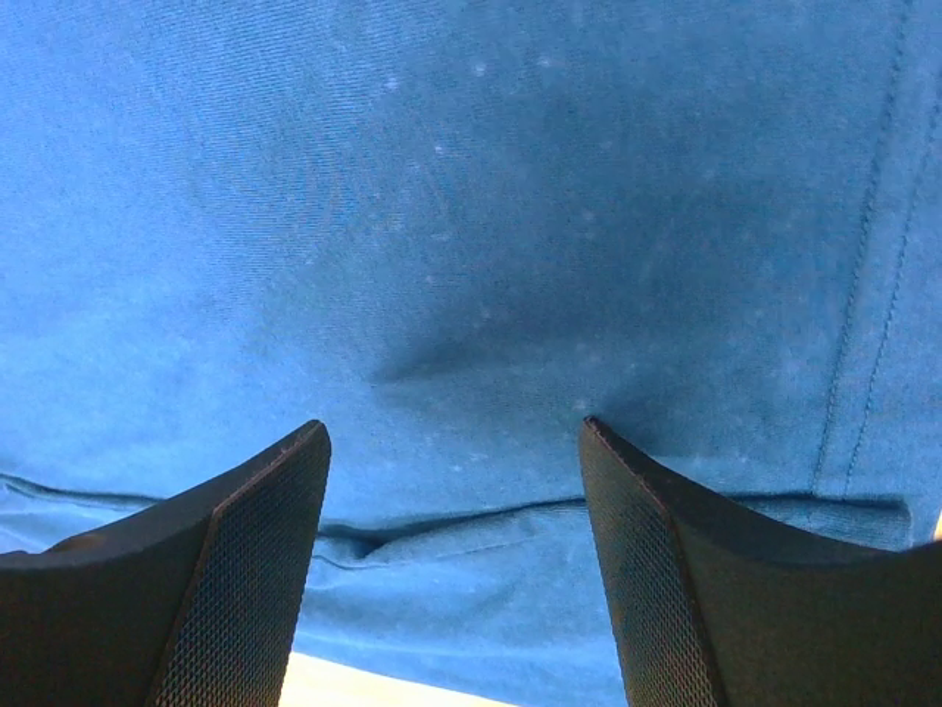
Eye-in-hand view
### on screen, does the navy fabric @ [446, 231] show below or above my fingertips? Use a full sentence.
In the picture, the navy fabric @ [446, 231] is above the fingertips.

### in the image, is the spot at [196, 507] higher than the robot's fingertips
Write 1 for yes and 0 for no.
0.

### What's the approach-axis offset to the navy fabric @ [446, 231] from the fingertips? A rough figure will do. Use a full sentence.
Projected onto the approach axis, the distance from the fingertips to the navy fabric comes to 2 cm.

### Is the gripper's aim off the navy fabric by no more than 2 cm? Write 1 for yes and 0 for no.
0

